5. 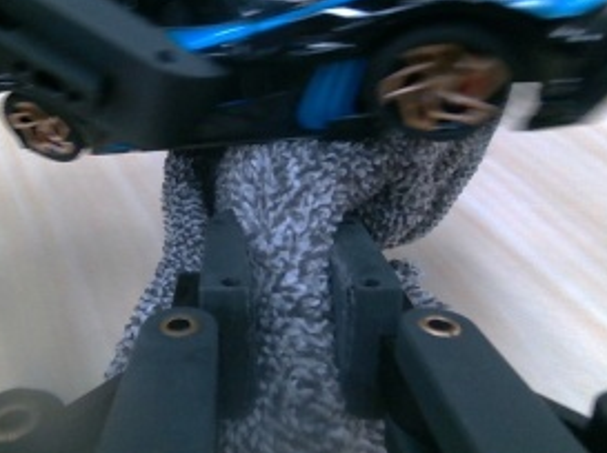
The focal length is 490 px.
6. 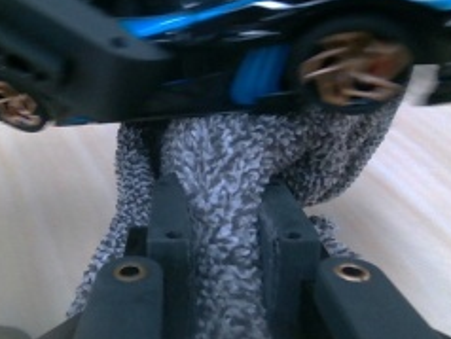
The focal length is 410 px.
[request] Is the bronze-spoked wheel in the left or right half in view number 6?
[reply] right
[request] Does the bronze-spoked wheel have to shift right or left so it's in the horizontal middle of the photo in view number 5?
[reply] left
